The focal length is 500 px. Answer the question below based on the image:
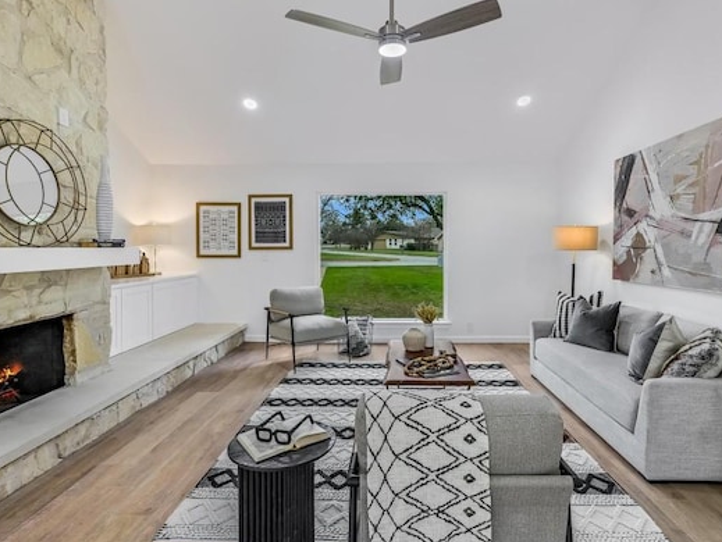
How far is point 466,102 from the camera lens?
560 cm

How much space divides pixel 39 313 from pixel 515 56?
473cm

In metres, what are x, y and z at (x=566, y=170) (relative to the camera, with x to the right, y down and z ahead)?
(2.69, -1.32, 6.32)

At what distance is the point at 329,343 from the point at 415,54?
3.71m

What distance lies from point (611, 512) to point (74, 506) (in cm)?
276

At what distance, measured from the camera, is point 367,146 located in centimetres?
643

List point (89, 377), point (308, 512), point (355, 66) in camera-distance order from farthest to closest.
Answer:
point (355, 66), point (89, 377), point (308, 512)

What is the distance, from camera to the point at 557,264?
6.60 metres

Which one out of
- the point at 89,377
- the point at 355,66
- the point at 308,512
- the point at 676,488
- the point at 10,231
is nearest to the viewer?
the point at 308,512

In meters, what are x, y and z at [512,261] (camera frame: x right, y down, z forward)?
(2.06, -0.13, 6.66)

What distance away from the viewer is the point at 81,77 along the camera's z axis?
4.03m

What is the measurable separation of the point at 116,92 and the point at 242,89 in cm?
142

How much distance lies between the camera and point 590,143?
560 cm

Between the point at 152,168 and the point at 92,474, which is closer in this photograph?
the point at 92,474

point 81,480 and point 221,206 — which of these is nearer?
point 81,480

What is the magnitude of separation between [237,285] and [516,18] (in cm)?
474

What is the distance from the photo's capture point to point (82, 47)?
159 inches

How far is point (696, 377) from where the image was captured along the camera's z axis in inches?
112

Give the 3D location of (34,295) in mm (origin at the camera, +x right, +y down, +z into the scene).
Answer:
(-2228, 162, 3527)

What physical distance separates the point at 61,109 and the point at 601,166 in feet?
16.8

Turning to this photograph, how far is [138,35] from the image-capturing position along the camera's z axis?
4845 mm

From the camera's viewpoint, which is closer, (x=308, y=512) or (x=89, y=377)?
(x=308, y=512)

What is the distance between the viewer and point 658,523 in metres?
2.42
